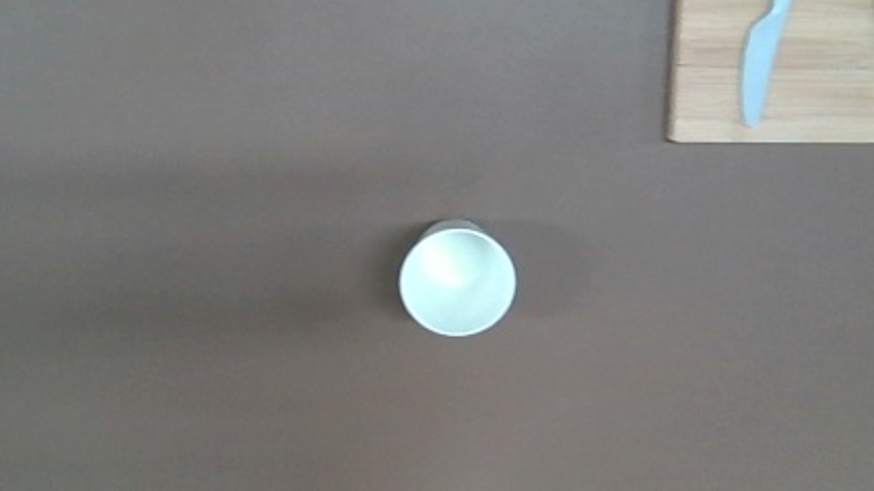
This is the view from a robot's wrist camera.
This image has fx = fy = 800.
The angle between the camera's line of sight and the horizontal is 76°.
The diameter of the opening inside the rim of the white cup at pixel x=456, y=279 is 6.8 centimetres.
